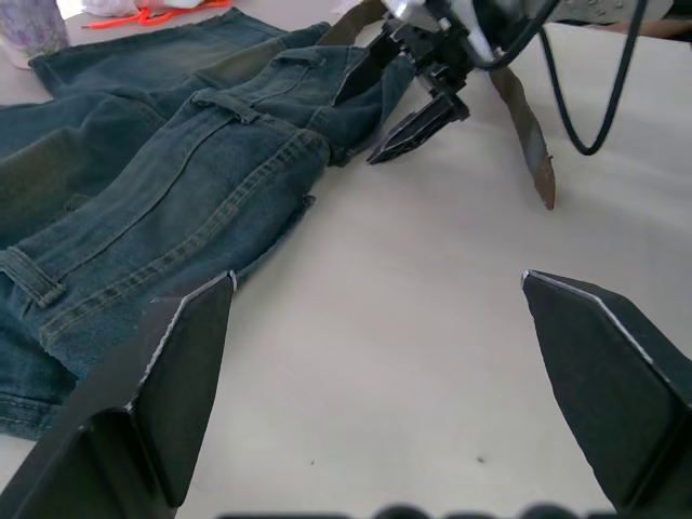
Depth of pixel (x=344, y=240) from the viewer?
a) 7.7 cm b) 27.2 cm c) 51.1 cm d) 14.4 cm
b) 27.2 cm
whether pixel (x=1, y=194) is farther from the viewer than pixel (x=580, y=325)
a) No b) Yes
b) Yes
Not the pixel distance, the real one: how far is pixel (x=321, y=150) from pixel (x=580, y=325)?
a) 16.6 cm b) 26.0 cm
b) 26.0 cm
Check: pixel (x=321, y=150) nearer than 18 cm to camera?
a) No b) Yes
a) No
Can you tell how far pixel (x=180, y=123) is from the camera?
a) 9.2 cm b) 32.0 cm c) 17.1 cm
b) 32.0 cm
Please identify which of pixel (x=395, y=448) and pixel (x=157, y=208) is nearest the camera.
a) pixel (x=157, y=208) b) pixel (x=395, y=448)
b) pixel (x=395, y=448)
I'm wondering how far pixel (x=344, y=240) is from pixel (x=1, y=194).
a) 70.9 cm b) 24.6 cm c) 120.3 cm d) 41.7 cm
b) 24.6 cm
